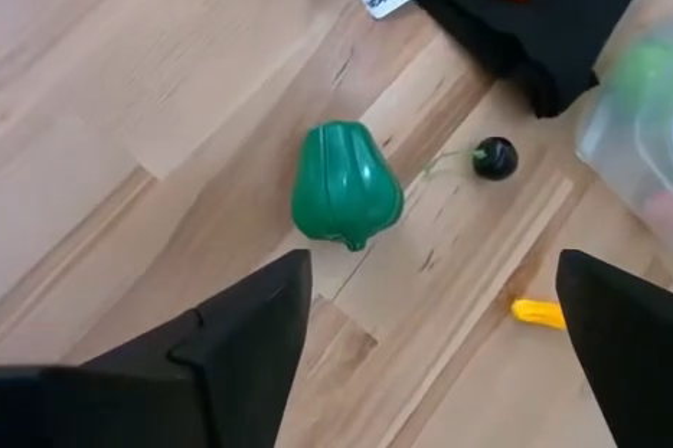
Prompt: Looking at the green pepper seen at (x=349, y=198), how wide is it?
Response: about 4.7 cm

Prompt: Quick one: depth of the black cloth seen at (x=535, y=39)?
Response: about 25.8 cm

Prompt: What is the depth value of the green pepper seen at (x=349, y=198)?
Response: about 19.8 cm

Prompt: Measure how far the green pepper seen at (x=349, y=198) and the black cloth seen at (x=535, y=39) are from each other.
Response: about 14.3 cm

